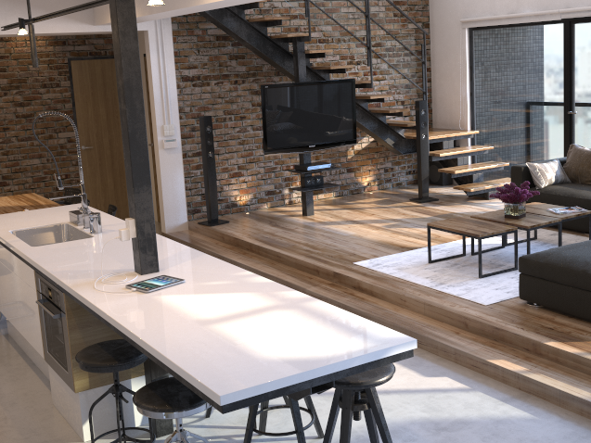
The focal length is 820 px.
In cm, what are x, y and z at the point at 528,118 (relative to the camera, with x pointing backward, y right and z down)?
(-971, 278, -123)

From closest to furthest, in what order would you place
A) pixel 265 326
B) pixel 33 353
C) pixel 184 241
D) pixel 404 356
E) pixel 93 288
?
pixel 404 356 → pixel 265 326 → pixel 93 288 → pixel 33 353 → pixel 184 241

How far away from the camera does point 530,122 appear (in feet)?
31.8

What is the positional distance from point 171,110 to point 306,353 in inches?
258

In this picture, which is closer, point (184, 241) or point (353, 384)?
point (353, 384)

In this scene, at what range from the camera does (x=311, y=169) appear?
8.95 metres

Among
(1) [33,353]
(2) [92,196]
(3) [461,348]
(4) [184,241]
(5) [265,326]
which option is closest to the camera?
(5) [265,326]

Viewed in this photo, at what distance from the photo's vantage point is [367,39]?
9229 millimetres

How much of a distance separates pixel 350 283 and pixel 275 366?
3.82 metres

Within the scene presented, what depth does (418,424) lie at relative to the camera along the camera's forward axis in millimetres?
4428

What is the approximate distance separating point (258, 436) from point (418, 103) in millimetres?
5988

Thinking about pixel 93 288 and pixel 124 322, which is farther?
pixel 93 288

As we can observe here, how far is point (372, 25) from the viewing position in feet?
30.3

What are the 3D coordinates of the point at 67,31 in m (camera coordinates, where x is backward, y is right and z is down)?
(-8.50, -2.34, -1.96)

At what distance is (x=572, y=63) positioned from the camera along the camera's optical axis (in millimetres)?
9020

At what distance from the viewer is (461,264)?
683cm

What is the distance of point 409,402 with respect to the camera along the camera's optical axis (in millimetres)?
4714

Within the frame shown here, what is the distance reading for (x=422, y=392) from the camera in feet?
15.9

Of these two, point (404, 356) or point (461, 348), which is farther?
point (461, 348)

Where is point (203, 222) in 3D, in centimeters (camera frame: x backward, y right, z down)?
(-923, -102, 1)

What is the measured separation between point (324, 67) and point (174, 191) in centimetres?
219

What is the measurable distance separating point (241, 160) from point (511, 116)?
3.33m

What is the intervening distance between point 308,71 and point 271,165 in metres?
1.23
